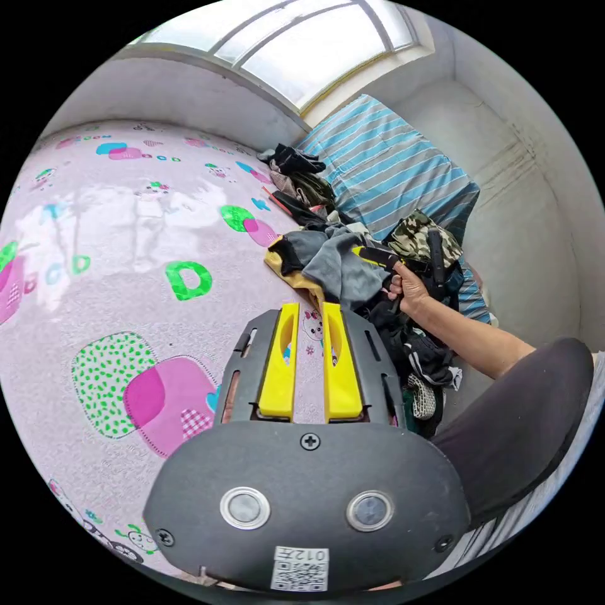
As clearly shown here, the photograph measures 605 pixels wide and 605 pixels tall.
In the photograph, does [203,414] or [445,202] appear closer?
[203,414]

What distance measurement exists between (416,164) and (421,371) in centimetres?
143.4

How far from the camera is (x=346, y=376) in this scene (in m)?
0.074

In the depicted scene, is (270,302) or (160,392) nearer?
(160,392)

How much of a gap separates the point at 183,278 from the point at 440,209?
5.084 feet

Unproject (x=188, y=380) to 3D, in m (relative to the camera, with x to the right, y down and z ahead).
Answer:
(-0.178, 0.111, 0.221)

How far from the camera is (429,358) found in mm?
552

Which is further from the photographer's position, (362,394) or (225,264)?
(225,264)

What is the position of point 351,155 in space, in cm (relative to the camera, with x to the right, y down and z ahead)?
(38.7, -126.4, 111.4)

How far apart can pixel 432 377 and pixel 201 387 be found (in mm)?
713

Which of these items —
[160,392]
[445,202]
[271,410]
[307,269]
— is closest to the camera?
[271,410]

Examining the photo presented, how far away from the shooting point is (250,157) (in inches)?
40.29

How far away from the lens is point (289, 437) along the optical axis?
0.048 m

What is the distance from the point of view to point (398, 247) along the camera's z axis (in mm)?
1086

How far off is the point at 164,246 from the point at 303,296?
0.398m

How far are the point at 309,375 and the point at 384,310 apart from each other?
392mm

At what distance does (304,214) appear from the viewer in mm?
871

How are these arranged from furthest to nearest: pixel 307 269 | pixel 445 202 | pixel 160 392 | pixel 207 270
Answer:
pixel 445 202 > pixel 307 269 > pixel 207 270 > pixel 160 392

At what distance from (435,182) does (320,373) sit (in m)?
1.511

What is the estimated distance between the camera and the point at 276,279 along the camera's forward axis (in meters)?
0.496

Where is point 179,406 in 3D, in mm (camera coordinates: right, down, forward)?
(-180, 142, 192)

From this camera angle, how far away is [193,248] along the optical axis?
34.5 centimetres

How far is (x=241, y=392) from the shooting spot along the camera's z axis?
66 mm
